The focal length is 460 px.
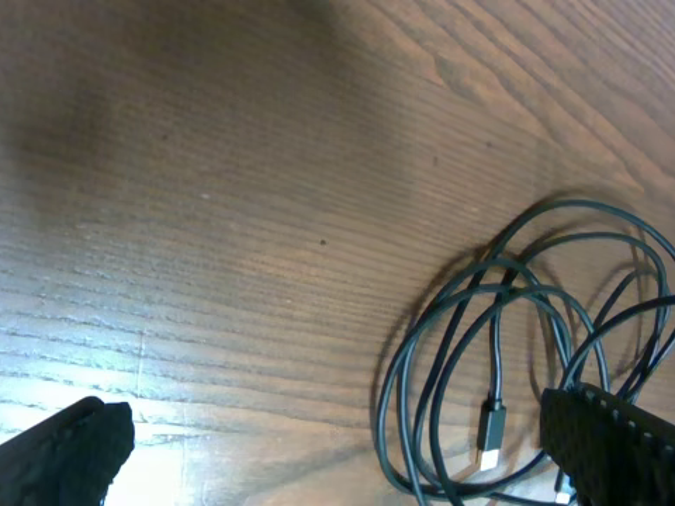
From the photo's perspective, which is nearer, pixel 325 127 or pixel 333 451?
pixel 325 127

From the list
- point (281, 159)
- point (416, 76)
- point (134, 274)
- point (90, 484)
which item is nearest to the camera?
point (90, 484)

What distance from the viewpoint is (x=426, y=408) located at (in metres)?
0.254

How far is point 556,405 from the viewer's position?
0.294ft

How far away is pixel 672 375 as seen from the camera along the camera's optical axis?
39.2 cm

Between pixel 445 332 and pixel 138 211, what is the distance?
16.8cm

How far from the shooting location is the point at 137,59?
0.160 m

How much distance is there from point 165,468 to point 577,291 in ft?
0.883

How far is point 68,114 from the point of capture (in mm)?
152

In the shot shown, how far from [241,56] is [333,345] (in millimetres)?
132

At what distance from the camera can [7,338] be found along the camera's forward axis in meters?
0.152

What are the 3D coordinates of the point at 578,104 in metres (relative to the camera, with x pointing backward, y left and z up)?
(-0.281, -0.148, 0.091)

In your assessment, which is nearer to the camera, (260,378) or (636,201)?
(260,378)

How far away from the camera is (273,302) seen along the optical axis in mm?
199

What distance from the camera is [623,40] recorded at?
29.4 centimetres

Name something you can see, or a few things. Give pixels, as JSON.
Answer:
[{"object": "black cables", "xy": [495, 408]}]

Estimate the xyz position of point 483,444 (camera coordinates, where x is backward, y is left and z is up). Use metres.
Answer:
(-0.275, -0.088, -0.116)
